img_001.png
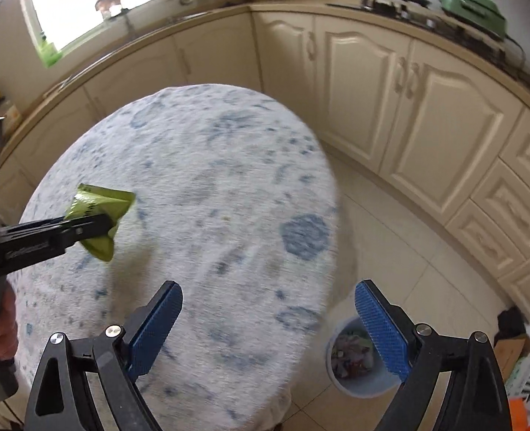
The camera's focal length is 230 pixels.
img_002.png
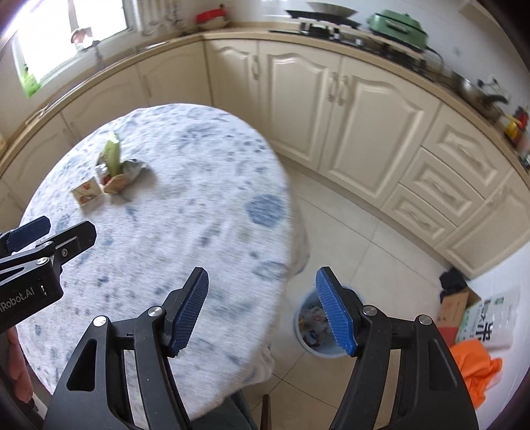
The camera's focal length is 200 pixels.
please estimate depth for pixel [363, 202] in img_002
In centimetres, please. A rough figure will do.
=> 101 cm.
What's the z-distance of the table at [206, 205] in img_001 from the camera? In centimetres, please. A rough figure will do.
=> 20 cm.
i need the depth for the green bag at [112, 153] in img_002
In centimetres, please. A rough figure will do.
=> 22 cm.
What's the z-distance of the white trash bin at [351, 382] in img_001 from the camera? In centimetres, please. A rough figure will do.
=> 55 cm.
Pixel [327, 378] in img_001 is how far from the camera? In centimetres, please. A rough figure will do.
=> 63 cm.
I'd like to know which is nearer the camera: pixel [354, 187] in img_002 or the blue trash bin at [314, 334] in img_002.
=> The blue trash bin at [314, 334] in img_002.
